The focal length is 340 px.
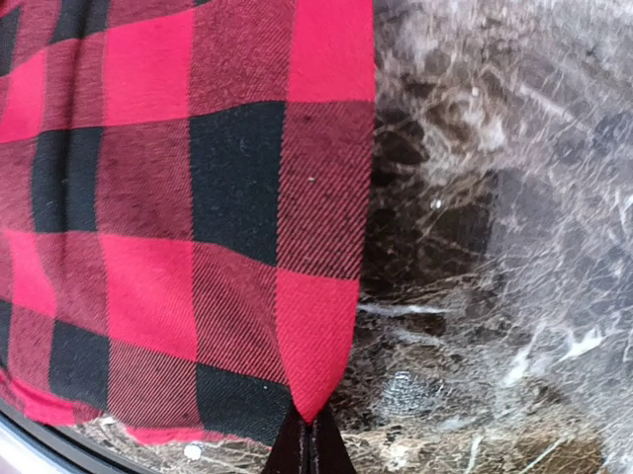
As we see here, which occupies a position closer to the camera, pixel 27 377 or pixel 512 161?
pixel 512 161

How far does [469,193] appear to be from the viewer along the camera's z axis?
91 mm

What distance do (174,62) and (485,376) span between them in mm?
149

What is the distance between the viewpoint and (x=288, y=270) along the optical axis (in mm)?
94

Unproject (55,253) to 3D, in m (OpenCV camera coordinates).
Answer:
(-0.103, 0.006, 0.112)

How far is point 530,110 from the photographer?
0.270 feet

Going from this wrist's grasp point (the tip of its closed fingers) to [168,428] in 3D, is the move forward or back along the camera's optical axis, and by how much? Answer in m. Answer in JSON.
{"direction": "forward", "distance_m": 0.019}

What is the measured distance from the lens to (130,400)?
113 millimetres

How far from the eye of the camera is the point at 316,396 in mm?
87

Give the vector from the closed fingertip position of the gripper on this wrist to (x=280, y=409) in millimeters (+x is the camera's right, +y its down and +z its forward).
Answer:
(-10, 7, 12)

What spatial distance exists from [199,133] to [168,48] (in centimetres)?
3.4

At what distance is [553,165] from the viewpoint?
84 mm

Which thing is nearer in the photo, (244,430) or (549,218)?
(549,218)

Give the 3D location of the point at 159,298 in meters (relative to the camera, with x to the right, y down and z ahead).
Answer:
(-0.050, 0.021, 0.107)

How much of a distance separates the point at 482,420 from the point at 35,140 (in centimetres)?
21.0

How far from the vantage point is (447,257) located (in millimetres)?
95

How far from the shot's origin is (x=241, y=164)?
0.096 m

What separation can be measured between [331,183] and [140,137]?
67 millimetres

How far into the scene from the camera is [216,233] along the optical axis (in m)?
0.101

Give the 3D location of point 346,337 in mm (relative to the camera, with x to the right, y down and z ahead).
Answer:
(11, 28, 92)

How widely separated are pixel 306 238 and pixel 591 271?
97mm

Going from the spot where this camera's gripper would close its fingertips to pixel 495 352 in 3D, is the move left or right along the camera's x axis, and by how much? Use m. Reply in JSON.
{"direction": "right", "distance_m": 0.062}

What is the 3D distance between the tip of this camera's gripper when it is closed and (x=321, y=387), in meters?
0.009

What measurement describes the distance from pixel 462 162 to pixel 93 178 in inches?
4.91
